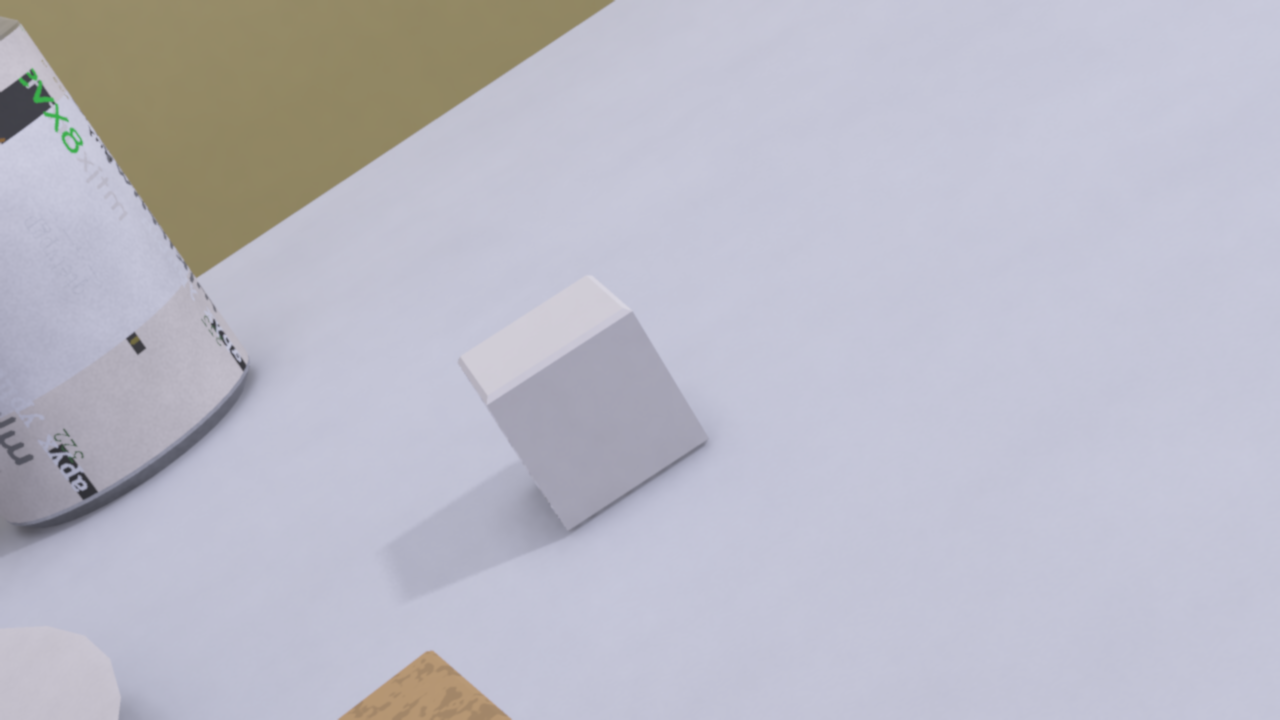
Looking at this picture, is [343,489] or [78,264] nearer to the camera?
[343,489]

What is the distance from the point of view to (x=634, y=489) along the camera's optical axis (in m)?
0.329

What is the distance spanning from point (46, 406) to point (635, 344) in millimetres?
203

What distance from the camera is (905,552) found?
0.875 feet

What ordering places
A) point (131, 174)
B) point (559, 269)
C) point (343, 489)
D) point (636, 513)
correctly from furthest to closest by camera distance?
point (131, 174) → point (559, 269) → point (343, 489) → point (636, 513)

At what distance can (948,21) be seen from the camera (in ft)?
1.520

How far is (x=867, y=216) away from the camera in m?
0.382

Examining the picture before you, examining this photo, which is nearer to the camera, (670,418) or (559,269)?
(670,418)

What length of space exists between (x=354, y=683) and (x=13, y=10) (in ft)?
1.844

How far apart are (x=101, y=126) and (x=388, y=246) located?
1.041 feet

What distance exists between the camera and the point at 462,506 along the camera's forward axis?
36.2cm

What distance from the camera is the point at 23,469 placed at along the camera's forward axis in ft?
1.558

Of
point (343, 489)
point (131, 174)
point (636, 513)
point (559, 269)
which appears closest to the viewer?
point (636, 513)

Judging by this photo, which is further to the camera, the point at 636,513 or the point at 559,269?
the point at 559,269

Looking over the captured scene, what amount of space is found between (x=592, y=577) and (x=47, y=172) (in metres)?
0.217

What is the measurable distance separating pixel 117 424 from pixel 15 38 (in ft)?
0.312

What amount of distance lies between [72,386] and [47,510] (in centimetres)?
3.4

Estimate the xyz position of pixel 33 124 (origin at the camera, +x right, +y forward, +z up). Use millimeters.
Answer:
(-143, 463, 55)

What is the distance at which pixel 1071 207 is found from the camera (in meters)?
0.336

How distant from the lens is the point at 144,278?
1.571ft

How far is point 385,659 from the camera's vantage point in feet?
1.060

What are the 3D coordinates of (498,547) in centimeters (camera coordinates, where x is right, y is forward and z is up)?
(-2.4, 33.8, -3.2)

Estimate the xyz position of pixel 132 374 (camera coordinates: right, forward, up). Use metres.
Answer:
(-0.122, 0.473, -0.003)
